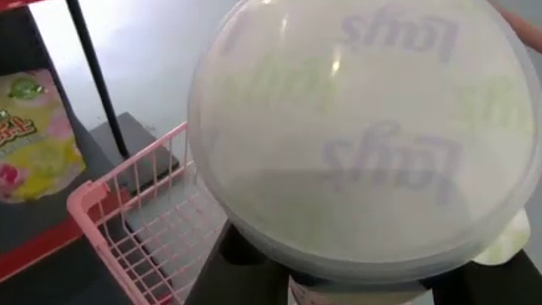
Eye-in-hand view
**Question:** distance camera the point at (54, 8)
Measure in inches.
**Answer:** 72 inches

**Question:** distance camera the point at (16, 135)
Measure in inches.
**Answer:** 26 inches

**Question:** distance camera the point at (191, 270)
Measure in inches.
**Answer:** 45 inches

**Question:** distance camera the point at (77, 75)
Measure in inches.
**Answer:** 65 inches

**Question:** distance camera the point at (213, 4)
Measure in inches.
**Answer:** 80 inches

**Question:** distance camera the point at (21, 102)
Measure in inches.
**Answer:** 25 inches

